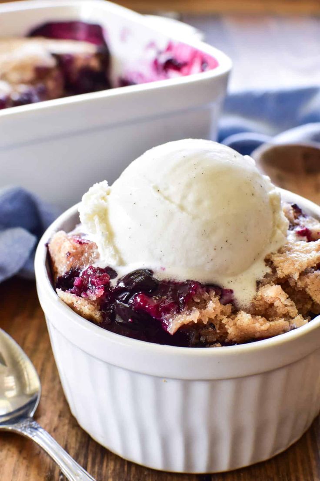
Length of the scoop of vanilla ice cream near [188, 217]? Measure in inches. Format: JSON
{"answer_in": 2.5}
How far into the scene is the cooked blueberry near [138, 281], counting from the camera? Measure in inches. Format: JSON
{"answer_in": 9.7}
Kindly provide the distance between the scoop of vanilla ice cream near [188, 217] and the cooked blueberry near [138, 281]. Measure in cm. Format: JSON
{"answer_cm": 2.5}
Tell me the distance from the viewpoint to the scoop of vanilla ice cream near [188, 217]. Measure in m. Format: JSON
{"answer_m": 0.252}
